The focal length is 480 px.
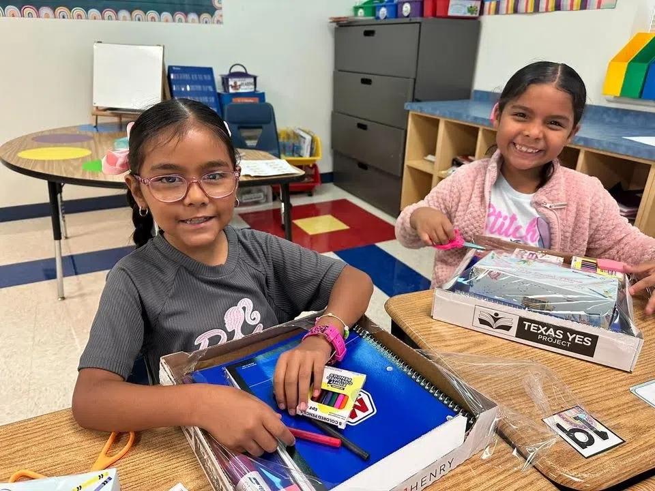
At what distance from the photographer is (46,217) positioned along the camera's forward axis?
3.22 m

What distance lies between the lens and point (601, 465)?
1.92ft

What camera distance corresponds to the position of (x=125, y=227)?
3.09 meters

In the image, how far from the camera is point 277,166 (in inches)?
79.6

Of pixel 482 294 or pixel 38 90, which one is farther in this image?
pixel 38 90

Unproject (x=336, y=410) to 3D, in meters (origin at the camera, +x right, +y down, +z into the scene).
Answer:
(0.01, 0.20, 0.58)

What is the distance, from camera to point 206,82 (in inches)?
124

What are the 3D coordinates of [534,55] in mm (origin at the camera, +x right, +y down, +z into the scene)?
(1182, -1085, 2719)

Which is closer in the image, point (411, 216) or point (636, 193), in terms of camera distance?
point (411, 216)

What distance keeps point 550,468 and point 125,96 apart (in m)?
3.00

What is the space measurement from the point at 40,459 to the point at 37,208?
122 inches

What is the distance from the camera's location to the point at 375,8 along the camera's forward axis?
331 centimetres

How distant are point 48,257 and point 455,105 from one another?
2498mm

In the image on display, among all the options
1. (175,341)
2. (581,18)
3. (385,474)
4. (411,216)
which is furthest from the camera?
(581,18)

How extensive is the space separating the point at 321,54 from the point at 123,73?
1513 mm

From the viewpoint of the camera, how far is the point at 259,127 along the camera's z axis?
3393 mm

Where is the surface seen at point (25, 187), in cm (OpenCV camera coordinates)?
(-198, -38, 312)

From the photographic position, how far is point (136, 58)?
9.55ft

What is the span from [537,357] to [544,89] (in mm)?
630

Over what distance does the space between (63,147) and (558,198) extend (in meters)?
2.08

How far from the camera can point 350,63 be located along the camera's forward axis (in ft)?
11.6

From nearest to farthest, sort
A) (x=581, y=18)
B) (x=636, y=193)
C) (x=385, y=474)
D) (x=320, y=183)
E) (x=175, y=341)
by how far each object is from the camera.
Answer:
(x=385, y=474)
(x=175, y=341)
(x=636, y=193)
(x=581, y=18)
(x=320, y=183)

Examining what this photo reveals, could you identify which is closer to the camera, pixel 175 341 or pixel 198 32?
pixel 175 341
